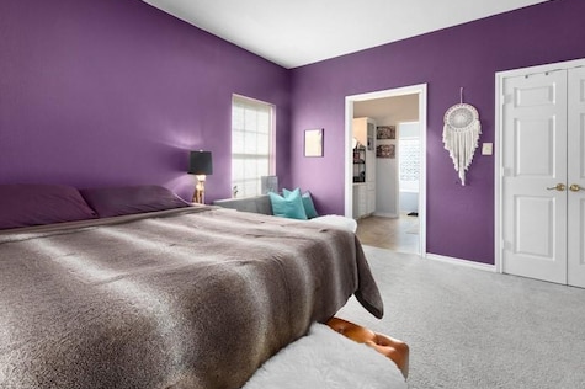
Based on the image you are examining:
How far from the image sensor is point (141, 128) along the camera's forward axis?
290cm

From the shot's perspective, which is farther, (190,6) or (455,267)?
(455,267)

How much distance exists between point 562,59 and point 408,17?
1.52 m

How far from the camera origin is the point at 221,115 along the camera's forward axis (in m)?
3.76

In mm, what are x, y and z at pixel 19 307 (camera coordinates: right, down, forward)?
(-765, 311, 813)

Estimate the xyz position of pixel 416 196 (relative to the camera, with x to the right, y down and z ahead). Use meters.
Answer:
(3.08, 0.00, 7.66)

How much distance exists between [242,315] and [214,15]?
321 centimetres

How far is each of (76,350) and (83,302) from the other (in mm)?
211

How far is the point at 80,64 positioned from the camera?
2.39 meters

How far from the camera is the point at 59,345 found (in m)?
0.68

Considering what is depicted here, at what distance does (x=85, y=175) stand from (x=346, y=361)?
2.54 meters

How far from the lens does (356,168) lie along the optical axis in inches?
262

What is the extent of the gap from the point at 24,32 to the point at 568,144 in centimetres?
487

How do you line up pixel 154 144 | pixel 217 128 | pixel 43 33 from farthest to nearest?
pixel 217 128 > pixel 154 144 > pixel 43 33

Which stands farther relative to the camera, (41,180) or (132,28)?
(132,28)

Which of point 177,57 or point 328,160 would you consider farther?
point 328,160

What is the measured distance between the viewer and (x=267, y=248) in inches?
56.6

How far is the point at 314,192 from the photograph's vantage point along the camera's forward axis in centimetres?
485

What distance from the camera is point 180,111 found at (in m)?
3.26

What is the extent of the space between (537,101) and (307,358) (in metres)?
3.49

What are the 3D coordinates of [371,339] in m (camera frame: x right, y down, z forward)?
(0.37, 0.67, 1.49)

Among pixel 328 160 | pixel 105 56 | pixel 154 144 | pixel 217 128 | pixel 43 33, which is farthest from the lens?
pixel 328 160

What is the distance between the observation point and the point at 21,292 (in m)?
0.91
